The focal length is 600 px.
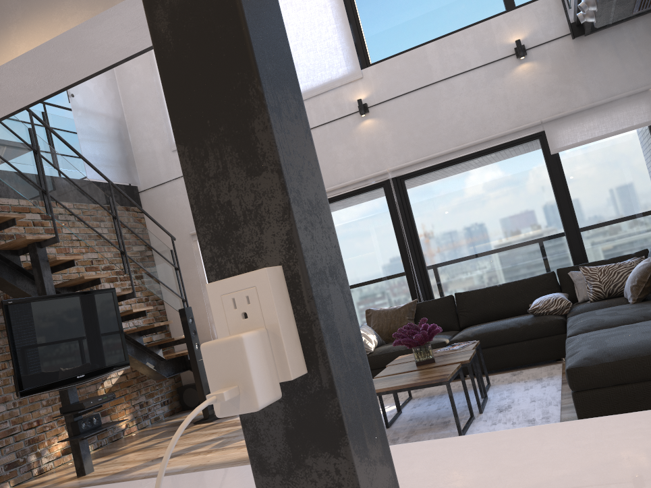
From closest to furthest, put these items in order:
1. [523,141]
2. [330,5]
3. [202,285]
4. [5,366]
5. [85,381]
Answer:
[85,381], [5,366], [523,141], [330,5], [202,285]

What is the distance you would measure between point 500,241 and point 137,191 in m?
4.60

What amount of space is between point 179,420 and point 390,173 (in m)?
3.64

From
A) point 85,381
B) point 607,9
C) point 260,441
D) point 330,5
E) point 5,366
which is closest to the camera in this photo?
point 260,441

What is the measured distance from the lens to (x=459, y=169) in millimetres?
6359

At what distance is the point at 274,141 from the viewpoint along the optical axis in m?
0.53

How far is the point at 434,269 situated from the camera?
6.47m

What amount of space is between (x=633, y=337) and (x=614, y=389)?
383mm

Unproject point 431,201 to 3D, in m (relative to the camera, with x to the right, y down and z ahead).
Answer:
(1.14, -0.45, 6.47)

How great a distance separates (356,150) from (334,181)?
428 mm

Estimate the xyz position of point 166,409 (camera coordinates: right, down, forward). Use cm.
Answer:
(-193, 201, 721)

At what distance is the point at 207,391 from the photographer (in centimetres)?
623

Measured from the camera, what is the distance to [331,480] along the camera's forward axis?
0.51 m

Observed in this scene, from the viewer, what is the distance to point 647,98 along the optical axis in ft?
18.4

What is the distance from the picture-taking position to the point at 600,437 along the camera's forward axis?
764 millimetres

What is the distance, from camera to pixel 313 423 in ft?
1.68

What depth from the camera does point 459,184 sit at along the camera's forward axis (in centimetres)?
636

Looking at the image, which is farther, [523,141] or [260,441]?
[523,141]

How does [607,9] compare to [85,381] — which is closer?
[607,9]

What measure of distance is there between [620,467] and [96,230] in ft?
17.9

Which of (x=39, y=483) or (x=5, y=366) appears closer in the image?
(x=39, y=483)

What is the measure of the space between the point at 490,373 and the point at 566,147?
2.41 m

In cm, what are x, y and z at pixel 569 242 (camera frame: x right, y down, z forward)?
(242, -2, 595)
